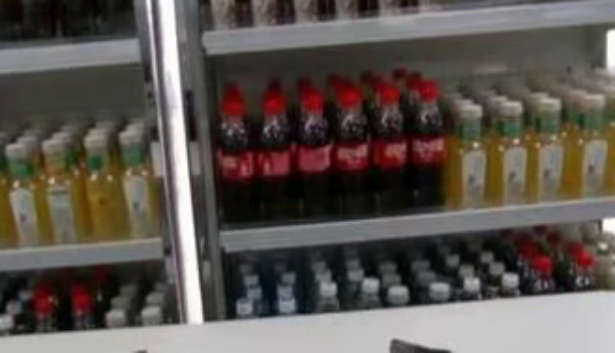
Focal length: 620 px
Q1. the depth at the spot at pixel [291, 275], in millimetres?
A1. Roughly 1312 millimetres

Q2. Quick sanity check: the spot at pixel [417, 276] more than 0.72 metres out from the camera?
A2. Yes

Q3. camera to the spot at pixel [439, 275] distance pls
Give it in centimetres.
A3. Roughly 127.4 centimetres

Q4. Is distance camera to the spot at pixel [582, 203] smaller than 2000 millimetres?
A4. Yes

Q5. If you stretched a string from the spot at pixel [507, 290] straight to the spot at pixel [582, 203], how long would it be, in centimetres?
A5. Roughly 20.8 centimetres

